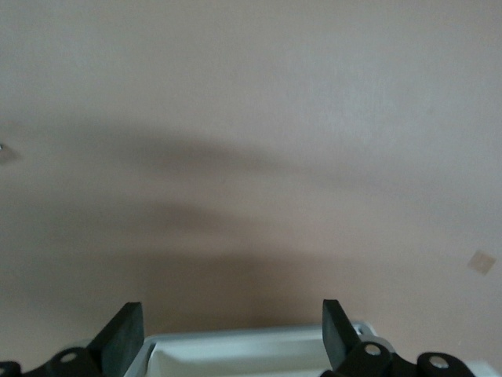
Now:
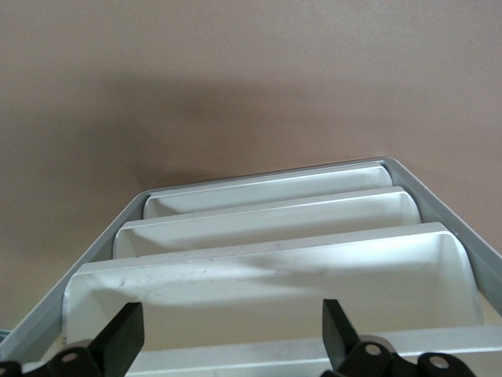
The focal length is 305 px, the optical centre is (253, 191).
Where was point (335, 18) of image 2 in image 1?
[324, 220]
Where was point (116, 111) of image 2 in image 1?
[137, 270]
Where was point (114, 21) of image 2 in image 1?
[151, 206]
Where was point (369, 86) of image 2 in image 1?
[347, 268]
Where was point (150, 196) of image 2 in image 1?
[155, 346]
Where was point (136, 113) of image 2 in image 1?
[155, 272]
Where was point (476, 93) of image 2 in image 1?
[428, 279]
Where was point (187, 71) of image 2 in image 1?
[204, 246]
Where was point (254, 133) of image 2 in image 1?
[253, 295]
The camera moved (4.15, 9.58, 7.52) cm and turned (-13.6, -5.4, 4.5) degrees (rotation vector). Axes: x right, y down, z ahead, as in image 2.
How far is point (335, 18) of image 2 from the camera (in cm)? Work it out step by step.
Match in image 1: (324, 220)
Lens distortion: small
Without the rotation = (324, 220) rotated by (13.6, 5.4, -4.5) degrees = (355, 140)
Shift in y = 140 - 18 = 122 px
Pixels from centre = 140 - 191 = -51 px
Depth = (focal length · move down - pixels from centre · move ahead) / shift = (305 · 9.58 - (-51) · 7.52) / 122 = (2921.9 - (-383.52)) / 122 = 3305.42 / 122 = 27.1 cm
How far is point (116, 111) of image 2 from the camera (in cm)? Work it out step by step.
Match in image 1: (137, 270)
Lens distortion: small
Without the rotation = (137, 270) rotated by (13.6, 5.4, -4.5) degrees = (176, 202)
Shift in y = 202 - 111 = 91 px
Pixels from centre = 202 - 191 = 11 px
Depth = (focal length · move down - pixels from centre · move ahead) / shift = (305 · 9.58 - 11 · 7.52) / 91 = (2921.9 - 82.72) / 91 = 2839.18 / 91 = 31.2 cm
